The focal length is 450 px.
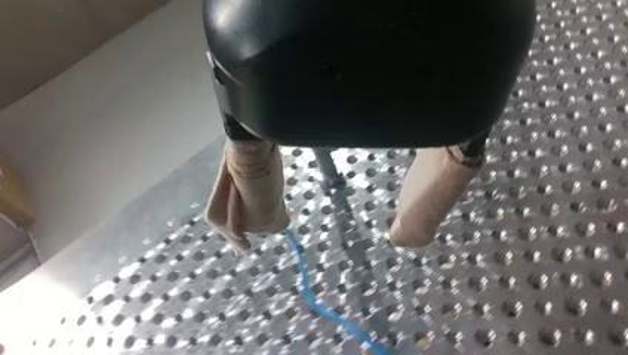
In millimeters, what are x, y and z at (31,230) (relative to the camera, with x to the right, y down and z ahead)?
(-937, 126, 1473)

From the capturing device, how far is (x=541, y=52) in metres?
0.332

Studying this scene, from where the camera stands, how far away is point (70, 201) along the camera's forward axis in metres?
1.526

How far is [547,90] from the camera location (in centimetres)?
30.6

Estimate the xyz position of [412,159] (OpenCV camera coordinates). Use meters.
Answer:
(0.062, -0.022, 0.300)

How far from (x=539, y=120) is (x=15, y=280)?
1511 millimetres

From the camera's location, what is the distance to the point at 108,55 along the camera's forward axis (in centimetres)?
216.4

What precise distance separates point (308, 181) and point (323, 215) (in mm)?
34

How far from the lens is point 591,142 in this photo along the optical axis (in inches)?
10.62

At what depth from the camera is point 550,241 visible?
23.7 centimetres

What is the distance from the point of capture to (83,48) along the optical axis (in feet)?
7.189

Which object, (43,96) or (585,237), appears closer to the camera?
(585,237)

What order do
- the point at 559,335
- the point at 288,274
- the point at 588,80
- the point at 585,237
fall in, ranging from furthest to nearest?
the point at 588,80, the point at 288,274, the point at 585,237, the point at 559,335

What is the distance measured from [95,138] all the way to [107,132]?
0.050 m

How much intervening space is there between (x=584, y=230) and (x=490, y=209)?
0.047m

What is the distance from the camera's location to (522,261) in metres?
0.235

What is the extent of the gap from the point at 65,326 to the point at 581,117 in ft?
1.157

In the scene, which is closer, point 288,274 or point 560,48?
point 288,274

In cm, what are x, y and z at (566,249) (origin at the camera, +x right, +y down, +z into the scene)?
(12.7, 3.0, 23.2)

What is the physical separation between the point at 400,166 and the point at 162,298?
175 millimetres

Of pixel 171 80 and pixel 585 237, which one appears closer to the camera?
pixel 585 237

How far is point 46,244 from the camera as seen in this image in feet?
4.661

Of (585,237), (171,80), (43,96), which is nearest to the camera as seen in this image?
(585,237)
